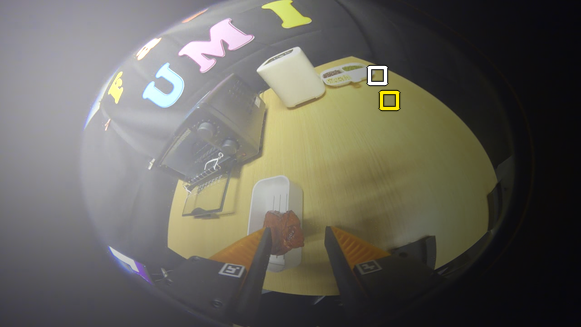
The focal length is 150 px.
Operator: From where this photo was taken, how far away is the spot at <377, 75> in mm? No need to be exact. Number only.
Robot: 289
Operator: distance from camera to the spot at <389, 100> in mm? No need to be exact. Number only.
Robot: 231
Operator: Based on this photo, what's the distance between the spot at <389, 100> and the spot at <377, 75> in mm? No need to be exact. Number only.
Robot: 156
